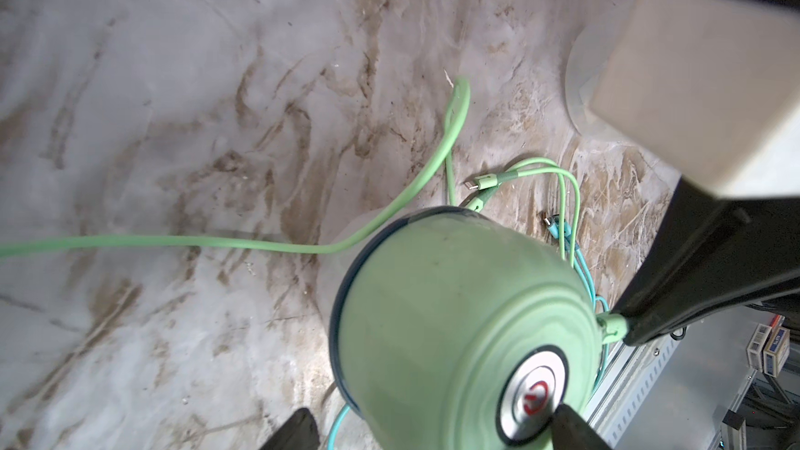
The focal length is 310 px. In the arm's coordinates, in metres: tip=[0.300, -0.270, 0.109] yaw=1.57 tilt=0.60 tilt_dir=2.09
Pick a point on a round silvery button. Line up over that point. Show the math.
Round silvery button: pixel (529, 390)
Where the gripper would land: (433, 421)
Error right in the picture ≈ 0.017 m
Error up in the picture ≈ 0.016 m
Picture right, in the arm's axes = (cos(yaw), sin(yaw)) = (cos(1.57), sin(1.57)) = (0.001, 1.000)
Picture up, in the arm's axes = (-sin(yaw), cos(yaw)) = (-1.000, 0.001)
Move = error right · picture right + error up · picture up = 0.017 · (0.001, 1.000) + 0.016 · (-1.000, 0.001) = (-0.016, 0.017) m
Goal = tip + move = (0.300, -0.270) + (-0.016, 0.017) = (0.284, -0.253) m
Length of the move = √((-0.016)² + 0.017²) = 0.023 m
Lined up before the move (within 0.02 m)? 0.023 ≥ 0.02, so no
